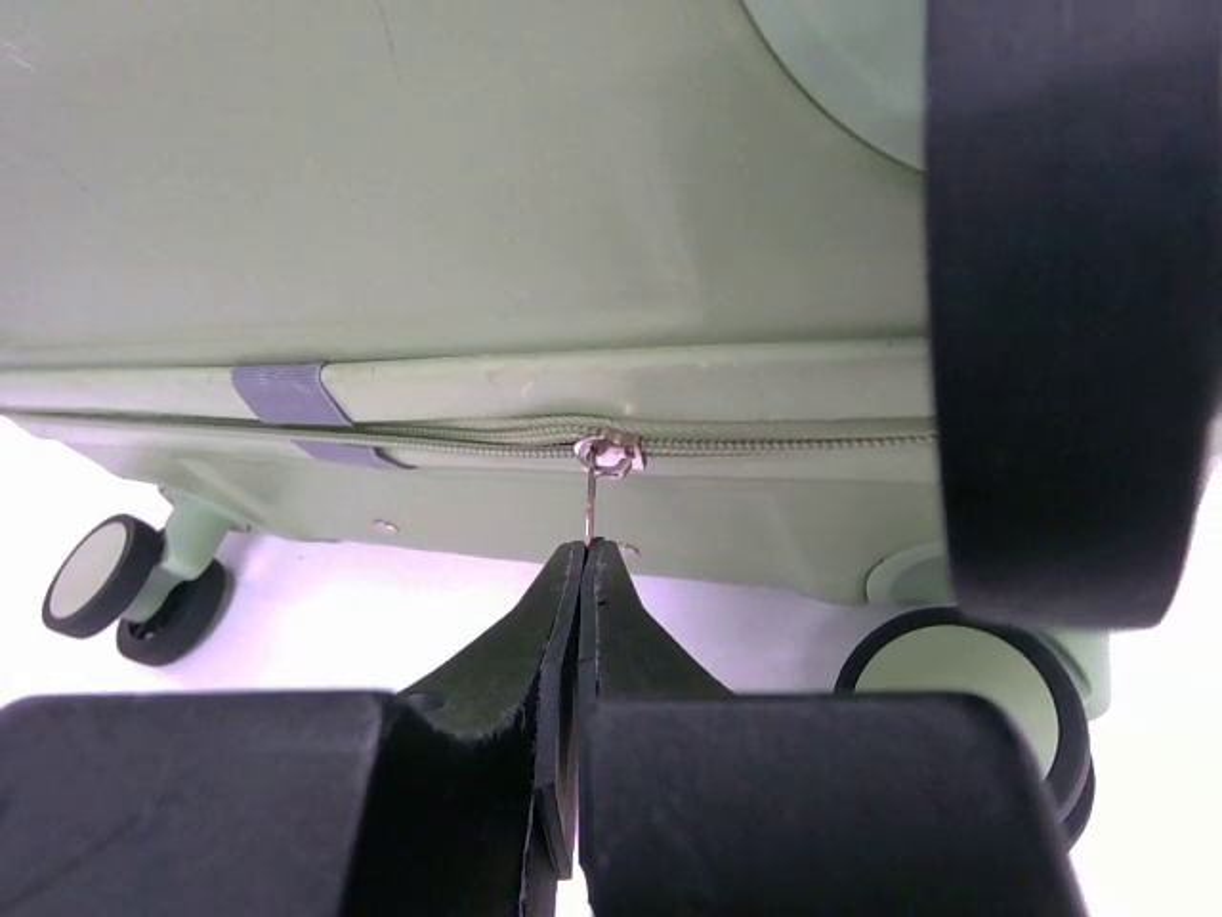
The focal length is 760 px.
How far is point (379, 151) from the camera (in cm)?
11.5
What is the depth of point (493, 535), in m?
0.257
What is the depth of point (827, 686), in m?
0.230
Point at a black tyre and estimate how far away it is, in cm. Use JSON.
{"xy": [100, 581], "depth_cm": 30.9}
